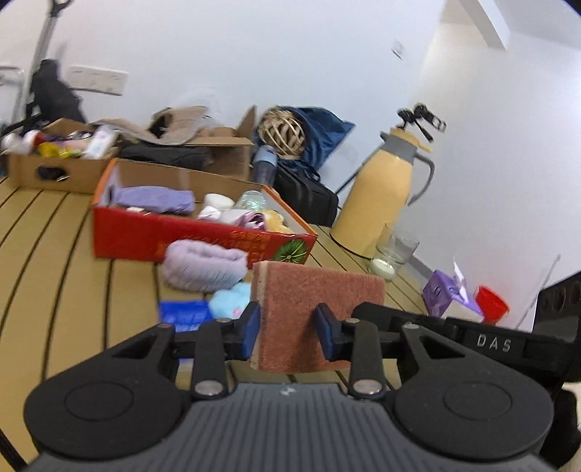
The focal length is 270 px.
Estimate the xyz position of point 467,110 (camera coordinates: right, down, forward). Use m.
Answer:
(1.411, -1.041, 1.612)

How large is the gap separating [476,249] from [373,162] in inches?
67.38

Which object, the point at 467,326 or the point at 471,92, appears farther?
the point at 471,92

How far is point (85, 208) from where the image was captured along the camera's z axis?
35.5 centimetres

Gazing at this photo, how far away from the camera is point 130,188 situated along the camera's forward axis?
16.60 inches

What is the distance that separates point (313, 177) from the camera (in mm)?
1034

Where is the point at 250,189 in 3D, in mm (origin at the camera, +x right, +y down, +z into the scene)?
(-84, -116, 578)

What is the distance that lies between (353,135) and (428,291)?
101.4 centimetres

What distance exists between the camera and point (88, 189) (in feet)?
1.279

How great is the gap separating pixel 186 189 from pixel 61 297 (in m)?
0.348

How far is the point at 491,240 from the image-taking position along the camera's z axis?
1.637 m

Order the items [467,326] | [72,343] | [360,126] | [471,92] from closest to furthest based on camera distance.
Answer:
[467,326], [72,343], [360,126], [471,92]

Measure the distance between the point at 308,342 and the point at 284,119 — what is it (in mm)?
972

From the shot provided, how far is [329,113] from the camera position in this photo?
3.277 feet

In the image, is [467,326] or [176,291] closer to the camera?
[467,326]

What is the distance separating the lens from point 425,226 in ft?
6.323

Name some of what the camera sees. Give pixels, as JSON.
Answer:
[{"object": "slatted tan worktop", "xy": [55, 261]}]

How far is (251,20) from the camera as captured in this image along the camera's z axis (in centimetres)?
80.1
